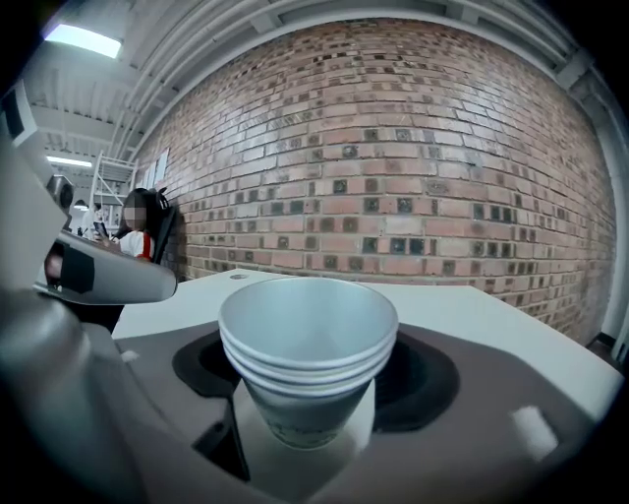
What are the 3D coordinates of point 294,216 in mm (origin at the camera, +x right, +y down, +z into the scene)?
(-57, -98, 465)

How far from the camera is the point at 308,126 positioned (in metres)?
0.432

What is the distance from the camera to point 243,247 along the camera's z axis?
0.534 meters

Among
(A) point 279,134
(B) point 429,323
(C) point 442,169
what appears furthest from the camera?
(A) point 279,134

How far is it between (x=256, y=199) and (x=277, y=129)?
282 mm

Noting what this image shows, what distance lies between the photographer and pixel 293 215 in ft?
1.528

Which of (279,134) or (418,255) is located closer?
(418,255)

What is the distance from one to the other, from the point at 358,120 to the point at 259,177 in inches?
15.31

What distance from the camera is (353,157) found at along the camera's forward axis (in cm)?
39.8

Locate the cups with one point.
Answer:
(307, 345)

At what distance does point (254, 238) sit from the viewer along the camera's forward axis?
1.696 ft

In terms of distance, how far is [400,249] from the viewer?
37.4 cm

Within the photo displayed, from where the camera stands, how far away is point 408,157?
1.143 ft

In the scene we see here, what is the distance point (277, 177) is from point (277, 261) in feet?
0.939

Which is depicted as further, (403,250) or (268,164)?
(268,164)

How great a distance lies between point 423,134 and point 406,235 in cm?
32.5

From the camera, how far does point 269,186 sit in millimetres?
488

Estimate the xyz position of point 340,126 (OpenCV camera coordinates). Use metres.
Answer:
(0.092, -0.389, 0.400)
